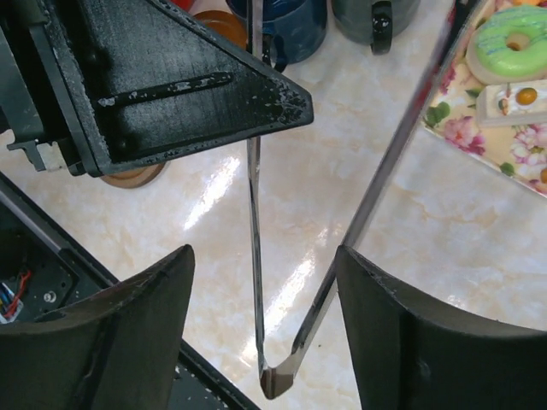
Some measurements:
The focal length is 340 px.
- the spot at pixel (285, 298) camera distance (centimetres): 34.0
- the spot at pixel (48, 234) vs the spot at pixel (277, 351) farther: spot at pixel (48, 234)
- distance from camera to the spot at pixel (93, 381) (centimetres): 6.4
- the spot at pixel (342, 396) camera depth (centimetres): 31.6
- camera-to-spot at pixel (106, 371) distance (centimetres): 6.8
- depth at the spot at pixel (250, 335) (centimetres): 34.6
